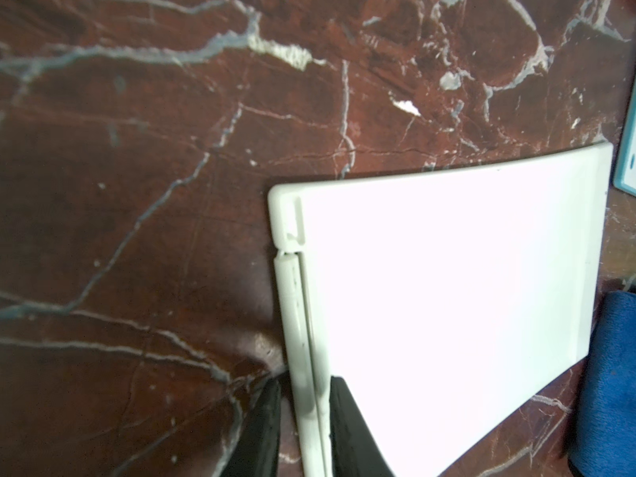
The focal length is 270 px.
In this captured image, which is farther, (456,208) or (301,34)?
(456,208)

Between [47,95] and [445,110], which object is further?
[445,110]

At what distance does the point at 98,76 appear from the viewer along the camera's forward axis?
62mm

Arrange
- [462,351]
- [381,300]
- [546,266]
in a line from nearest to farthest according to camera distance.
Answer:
[381,300], [462,351], [546,266]

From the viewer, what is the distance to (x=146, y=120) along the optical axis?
0.068 m

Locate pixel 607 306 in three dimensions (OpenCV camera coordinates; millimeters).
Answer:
(240, 53, 235)

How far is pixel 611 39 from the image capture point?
0.183 m

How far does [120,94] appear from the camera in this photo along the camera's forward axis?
0.211ft

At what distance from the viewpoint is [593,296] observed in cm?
22.7

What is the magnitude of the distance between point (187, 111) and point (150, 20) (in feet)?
0.069

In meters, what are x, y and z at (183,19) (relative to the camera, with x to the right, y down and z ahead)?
(-0.036, -0.054, 0.069)

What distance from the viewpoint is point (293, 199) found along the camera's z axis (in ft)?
0.284

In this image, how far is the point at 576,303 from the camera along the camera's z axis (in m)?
0.213

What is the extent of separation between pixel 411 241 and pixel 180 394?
100 millimetres

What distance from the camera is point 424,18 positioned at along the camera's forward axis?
107 millimetres

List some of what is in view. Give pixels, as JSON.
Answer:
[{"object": "blue cloth", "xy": [633, 372]}]

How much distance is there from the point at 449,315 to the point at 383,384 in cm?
4.6

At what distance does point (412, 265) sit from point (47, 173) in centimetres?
12.2
